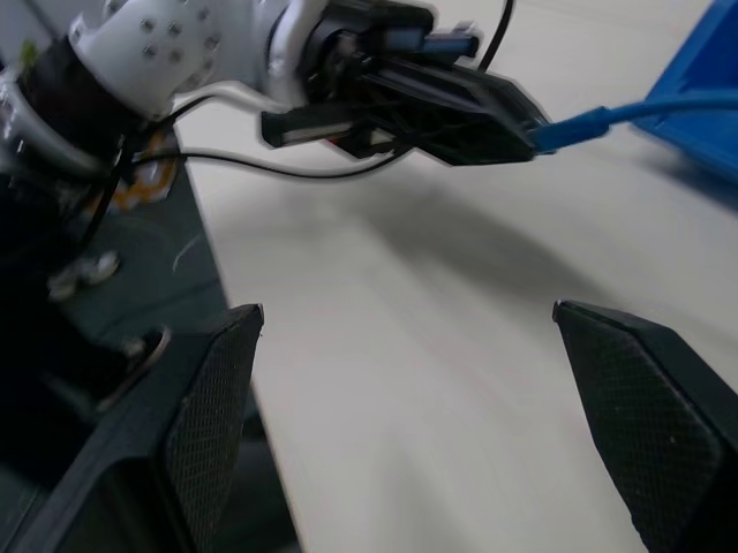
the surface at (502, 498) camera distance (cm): 16.3
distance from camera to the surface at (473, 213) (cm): 26.6
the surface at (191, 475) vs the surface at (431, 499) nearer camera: surface at (191, 475)
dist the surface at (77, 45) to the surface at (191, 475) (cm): 22.8
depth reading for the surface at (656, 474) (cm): 6.8
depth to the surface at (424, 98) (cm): 15.8
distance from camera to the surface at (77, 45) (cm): 20.9
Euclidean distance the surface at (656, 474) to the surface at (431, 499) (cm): 11.6
